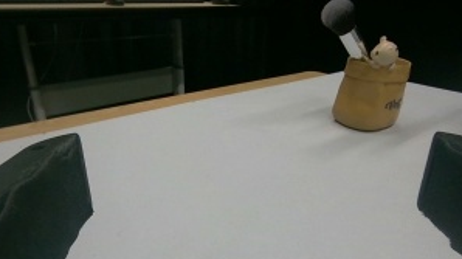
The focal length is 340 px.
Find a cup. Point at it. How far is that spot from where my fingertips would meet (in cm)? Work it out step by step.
Where the fingertips would meet: at (261, 164), depth ≈ 11.2 cm
Cup: at (371, 90), depth ≈ 38.5 cm
Forward = object depth − fingertip depth = 38.5 − 11.2 = 27.3 cm
Right of the fingertips ≈ 15.1 cm
Down from the fingertips ≈ -7.9 cm
Total distance = √(forward² + right² + down²) = √(27.3² + 15.1² + (-7.9)²) = 32.2 cm
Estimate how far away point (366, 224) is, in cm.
24.5
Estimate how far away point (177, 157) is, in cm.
33.0
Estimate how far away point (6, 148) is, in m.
0.336
